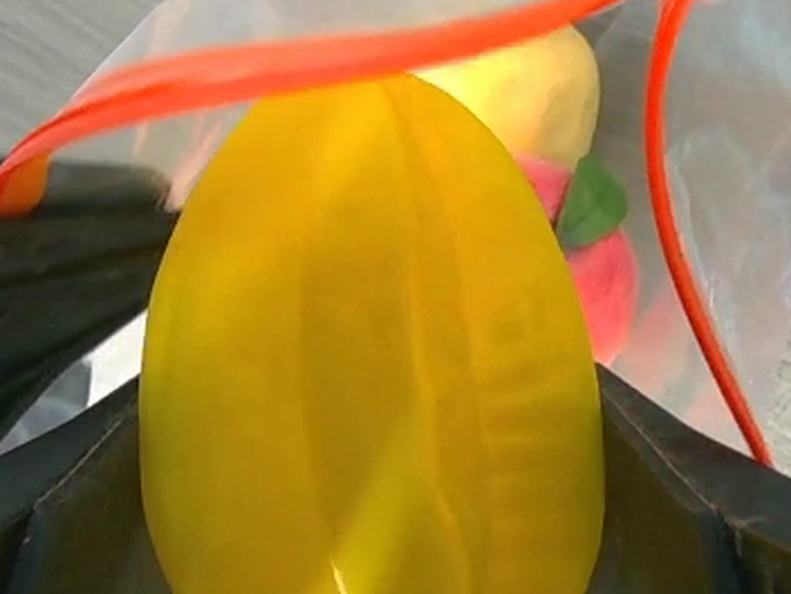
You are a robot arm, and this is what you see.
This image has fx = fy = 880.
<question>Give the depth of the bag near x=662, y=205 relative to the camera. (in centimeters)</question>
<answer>31.7 cm</answer>
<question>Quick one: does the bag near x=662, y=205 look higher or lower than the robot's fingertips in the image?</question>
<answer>Higher</answer>
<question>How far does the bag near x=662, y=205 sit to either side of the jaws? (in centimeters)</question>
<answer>Right 9.9 cm</answer>
